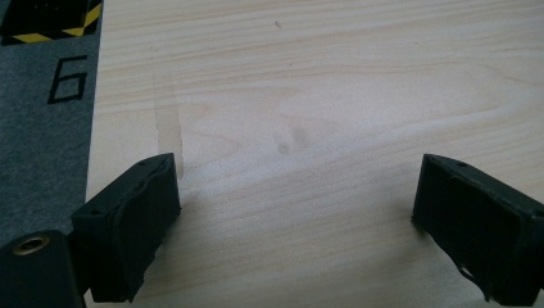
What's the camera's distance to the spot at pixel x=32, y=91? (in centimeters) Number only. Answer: 81.1
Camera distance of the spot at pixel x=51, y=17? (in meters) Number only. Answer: 0.968
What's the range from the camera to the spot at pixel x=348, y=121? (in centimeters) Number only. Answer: 11.7
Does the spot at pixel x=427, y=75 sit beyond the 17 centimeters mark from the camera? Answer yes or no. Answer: no
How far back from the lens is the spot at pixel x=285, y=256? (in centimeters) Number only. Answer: 9.2
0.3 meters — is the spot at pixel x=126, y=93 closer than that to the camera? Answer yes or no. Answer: yes
